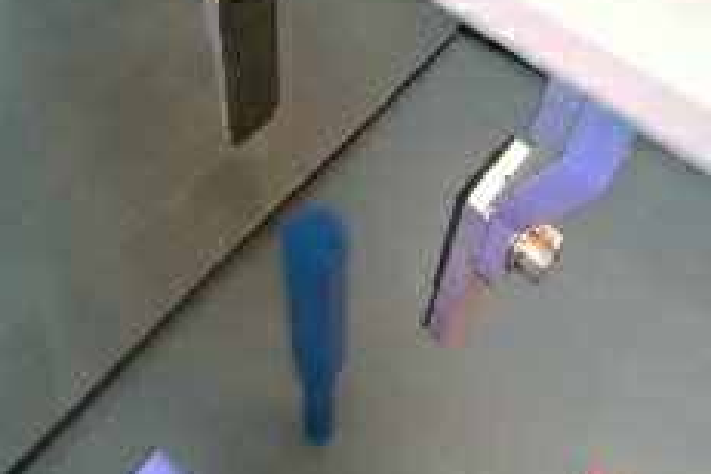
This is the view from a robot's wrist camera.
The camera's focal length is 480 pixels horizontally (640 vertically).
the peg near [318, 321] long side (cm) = 9.8
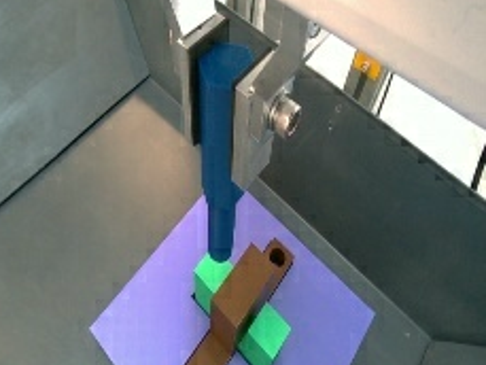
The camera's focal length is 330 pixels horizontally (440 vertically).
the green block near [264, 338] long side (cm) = 5.6
